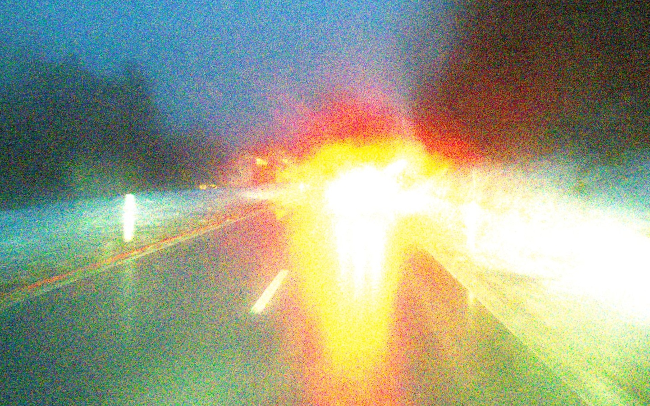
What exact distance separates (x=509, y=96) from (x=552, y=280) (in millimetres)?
22233

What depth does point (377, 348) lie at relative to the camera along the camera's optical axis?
676 centimetres

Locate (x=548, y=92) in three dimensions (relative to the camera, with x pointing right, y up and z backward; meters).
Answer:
(6.96, 3.29, -22.24)

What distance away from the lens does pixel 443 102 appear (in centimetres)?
4965

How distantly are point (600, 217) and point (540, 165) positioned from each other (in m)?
8.09

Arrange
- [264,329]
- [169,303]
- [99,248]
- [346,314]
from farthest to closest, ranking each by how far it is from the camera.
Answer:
[99,248]
[169,303]
[346,314]
[264,329]

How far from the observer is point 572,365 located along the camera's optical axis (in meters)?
6.10

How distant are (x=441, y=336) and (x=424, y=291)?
9.01ft

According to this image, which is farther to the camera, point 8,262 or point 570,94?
point 570,94

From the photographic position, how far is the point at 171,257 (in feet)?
45.5

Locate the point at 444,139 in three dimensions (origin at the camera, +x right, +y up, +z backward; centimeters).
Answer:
(888, 450, -5368)

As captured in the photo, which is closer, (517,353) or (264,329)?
(517,353)

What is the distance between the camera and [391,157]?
64.7 meters

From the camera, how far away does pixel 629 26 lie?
15877 millimetres

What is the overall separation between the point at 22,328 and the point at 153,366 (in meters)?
2.18

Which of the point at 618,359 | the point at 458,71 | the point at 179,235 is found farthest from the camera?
the point at 458,71

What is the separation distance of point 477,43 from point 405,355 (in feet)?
79.6

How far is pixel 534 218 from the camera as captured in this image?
1644 centimetres

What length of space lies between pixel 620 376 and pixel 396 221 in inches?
2345

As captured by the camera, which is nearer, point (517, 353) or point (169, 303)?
point (517, 353)

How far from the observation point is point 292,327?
757 cm

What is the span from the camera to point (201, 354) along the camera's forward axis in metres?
6.46

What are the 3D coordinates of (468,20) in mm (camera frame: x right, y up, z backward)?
(5544, 6718, -27670)
